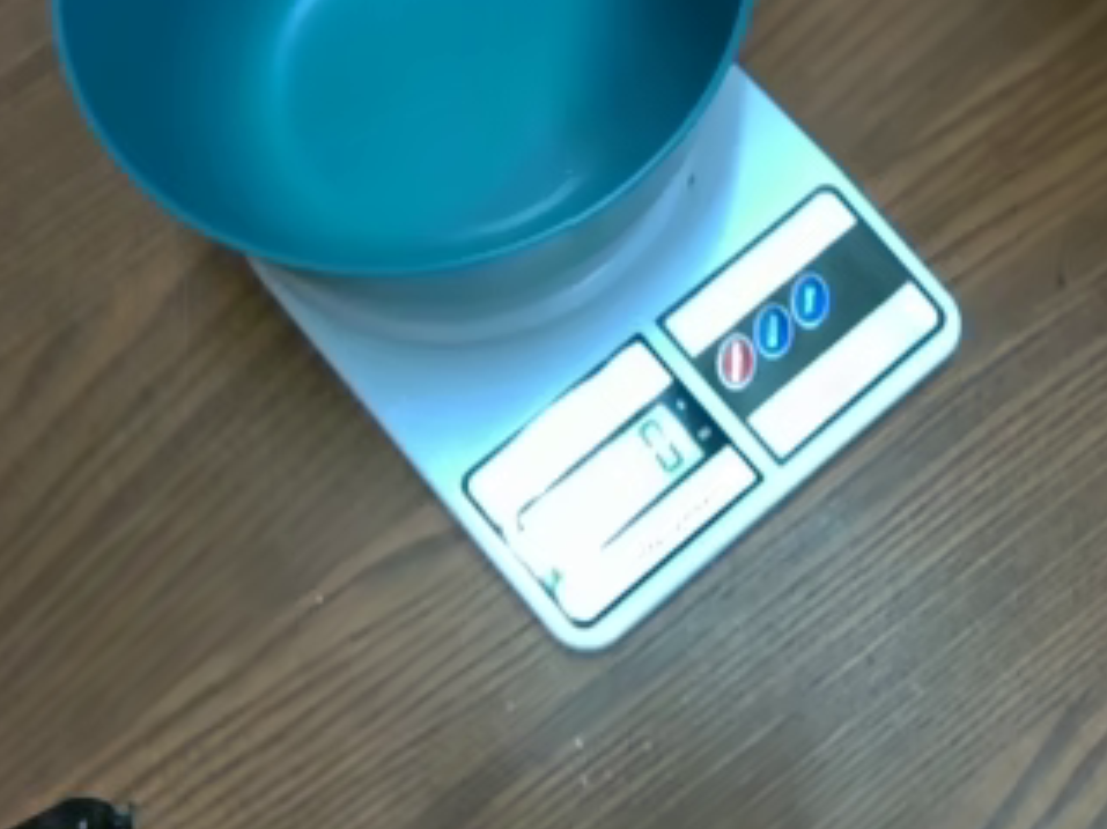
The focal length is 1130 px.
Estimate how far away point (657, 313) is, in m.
0.33
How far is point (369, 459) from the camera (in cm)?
34.5
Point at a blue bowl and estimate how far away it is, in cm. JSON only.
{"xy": [400, 32], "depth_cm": 33.2}
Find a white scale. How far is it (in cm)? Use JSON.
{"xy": [619, 397], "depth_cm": 32.6}
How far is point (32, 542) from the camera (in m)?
0.34
